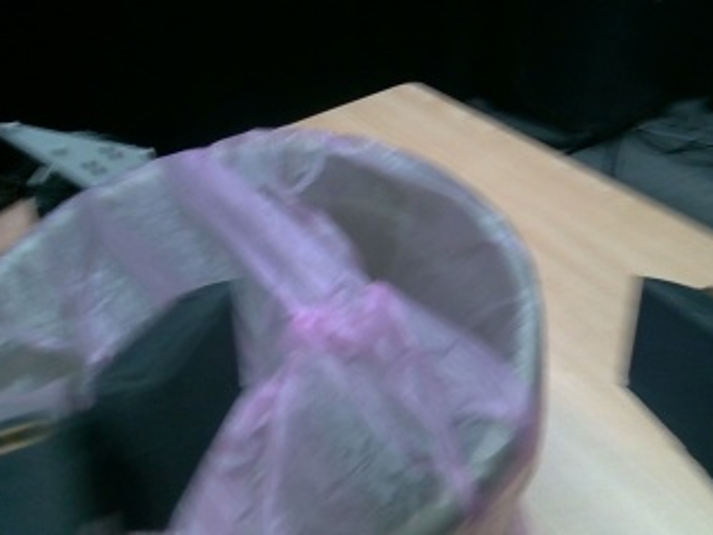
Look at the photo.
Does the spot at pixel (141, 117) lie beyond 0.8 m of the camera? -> yes
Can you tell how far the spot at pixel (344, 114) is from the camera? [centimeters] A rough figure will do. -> about 70 cm
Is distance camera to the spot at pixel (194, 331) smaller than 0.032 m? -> no
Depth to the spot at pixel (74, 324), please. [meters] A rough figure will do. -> about 0.23 m
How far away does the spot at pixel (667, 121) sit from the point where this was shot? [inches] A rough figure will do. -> about 72 in
